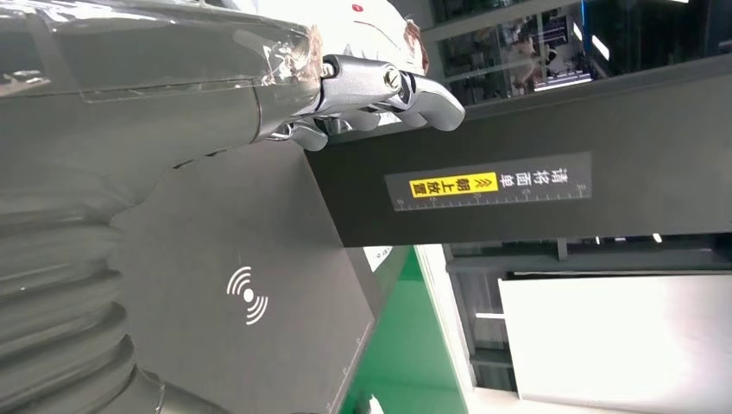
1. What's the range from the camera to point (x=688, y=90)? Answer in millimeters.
about 289 millimeters
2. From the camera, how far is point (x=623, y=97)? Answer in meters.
about 0.306 meters
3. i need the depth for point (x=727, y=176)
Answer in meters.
about 0.309 meters
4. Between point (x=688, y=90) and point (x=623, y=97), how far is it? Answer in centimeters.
about 4.3 centimeters
